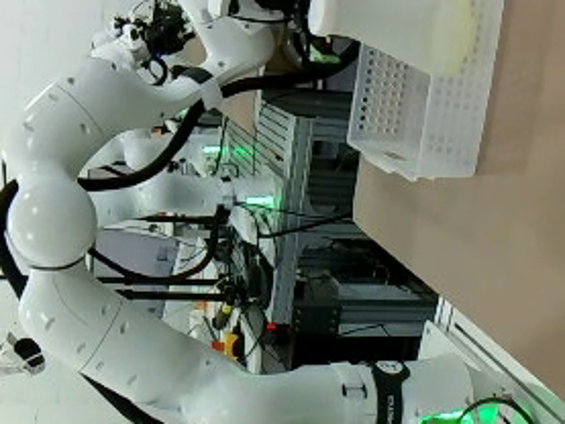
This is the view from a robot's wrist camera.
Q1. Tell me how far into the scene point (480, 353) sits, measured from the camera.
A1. About 0.973 meters.

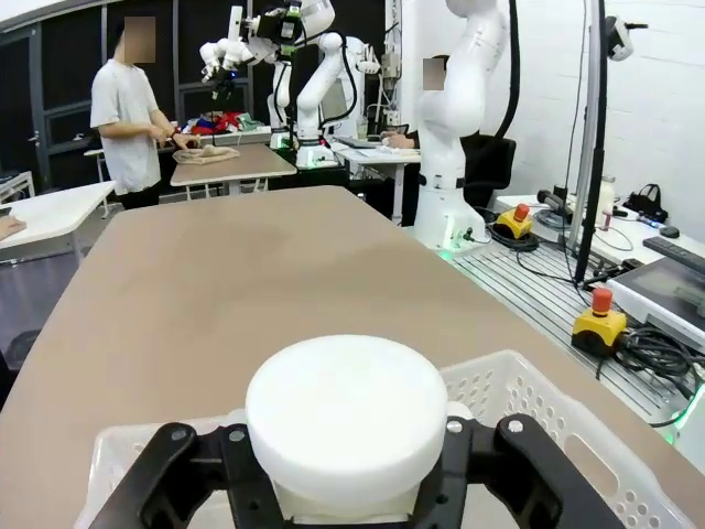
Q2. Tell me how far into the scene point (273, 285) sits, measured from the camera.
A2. About 0.532 meters.

